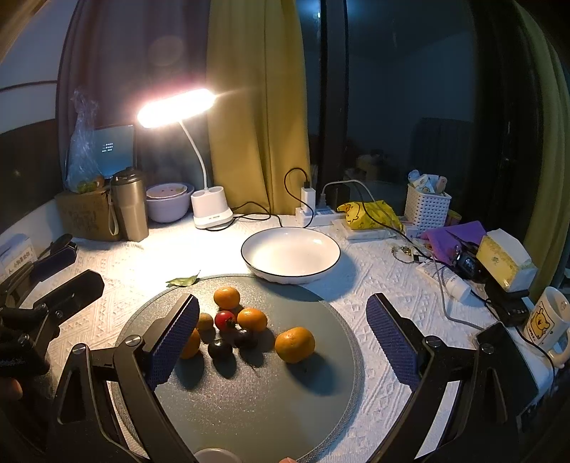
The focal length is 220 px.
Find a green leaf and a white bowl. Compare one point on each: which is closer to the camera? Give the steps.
Green leaf: pixel (179, 282), depth ≈ 33.1 cm
White bowl: pixel (288, 254), depth ≈ 41.2 cm
Compare the depths: 33.1 < 41.2
Answer: green leaf
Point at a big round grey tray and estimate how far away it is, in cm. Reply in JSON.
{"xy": [254, 405], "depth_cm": 16.7}
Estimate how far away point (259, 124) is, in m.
0.47
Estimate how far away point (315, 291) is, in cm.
32.7
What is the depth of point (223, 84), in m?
0.41
